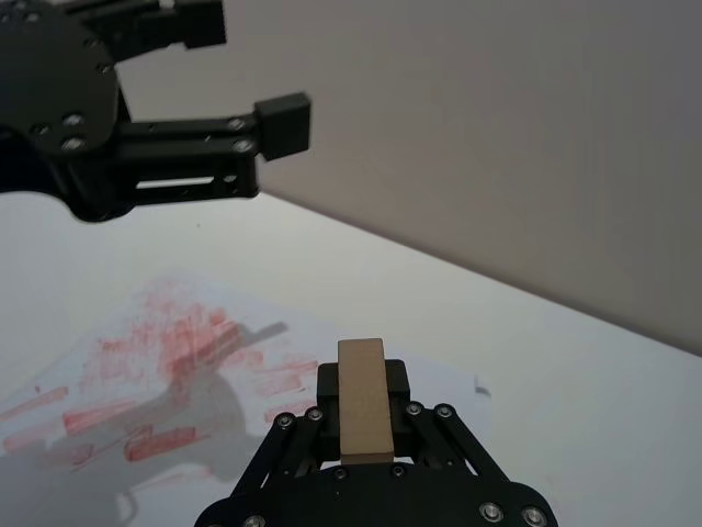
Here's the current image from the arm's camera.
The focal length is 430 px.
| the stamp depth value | 14.5 centimeters. |
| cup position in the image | Not in the image. |
